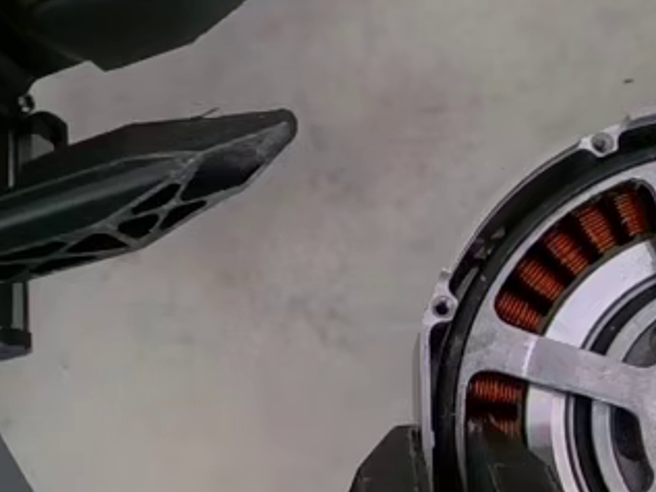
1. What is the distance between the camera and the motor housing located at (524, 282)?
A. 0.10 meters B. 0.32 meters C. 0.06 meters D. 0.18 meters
A
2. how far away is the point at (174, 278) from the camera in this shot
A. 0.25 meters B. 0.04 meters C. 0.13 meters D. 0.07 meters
A
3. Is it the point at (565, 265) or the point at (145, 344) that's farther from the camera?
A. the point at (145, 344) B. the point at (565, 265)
A
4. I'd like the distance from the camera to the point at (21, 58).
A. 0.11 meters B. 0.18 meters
B
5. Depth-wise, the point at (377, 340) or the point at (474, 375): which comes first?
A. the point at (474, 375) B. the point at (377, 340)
A
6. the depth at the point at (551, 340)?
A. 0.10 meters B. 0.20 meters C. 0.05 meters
A
